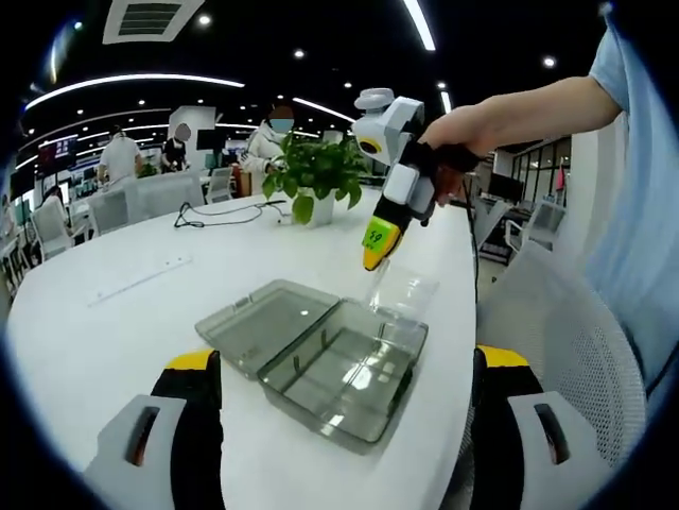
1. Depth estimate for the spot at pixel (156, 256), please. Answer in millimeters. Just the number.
418
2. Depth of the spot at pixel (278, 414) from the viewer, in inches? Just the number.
6.5
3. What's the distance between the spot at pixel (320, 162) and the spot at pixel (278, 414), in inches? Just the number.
24.7
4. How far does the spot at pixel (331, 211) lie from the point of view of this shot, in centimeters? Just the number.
76.5
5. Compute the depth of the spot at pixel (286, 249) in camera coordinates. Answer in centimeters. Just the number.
53.5
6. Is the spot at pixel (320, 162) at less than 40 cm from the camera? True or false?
False
